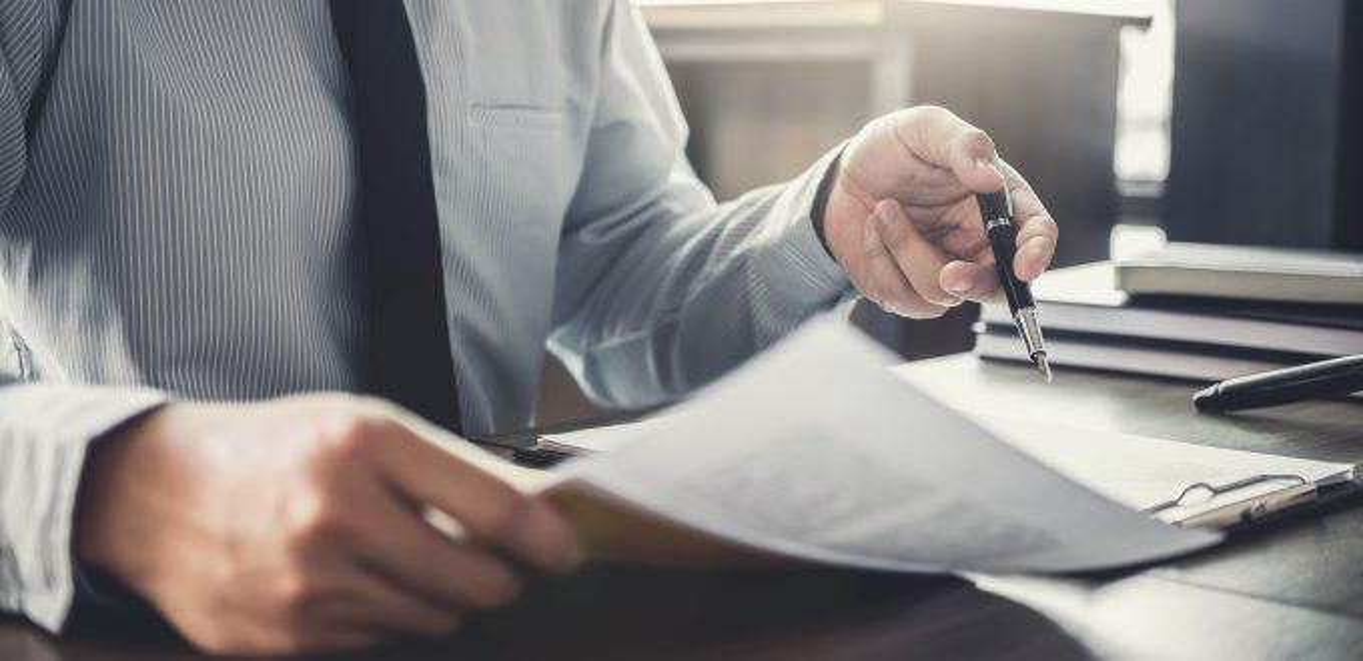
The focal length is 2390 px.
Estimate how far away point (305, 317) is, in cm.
129.6
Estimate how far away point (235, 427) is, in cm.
86.2
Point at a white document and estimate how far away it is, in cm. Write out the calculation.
Pixel: (862, 471)
Edge pixels: (562, 465), (1217, 537)
Size in pixels = √((1217 - 562)² + (537 - 465)²) = 659 px
Physical size ≈ 23.7 cm
Distance from the camera = focal length · physical size / size in pixels = 2390 · 23.7 / 659 = 86.0 cm
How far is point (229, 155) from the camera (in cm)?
125.4
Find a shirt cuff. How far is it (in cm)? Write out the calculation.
Pixel: (806, 239)
Edge pixels: (806, 171), (812, 299)
Size in pixels = √((812 - 806)² + (299 - 171)²) = 128 px
Physical size ≈ 7.6 cm
Distance from the camera = focal length · physical size / size in pixels = 2390 · 7.6 / 128 = 141.9 cm
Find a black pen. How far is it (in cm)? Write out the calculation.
Pixel: (1007, 279)
Edge pixels: (989, 193), (1047, 381)
Size in pixels = √((1047 - 989)² + (381 - 193)²) = 197 px
Physical size ≈ 10.3 cm
Distance from the camera = focal length · physical size / size in pixels = 2390 · 10.3 / 197 = 125.0 cm
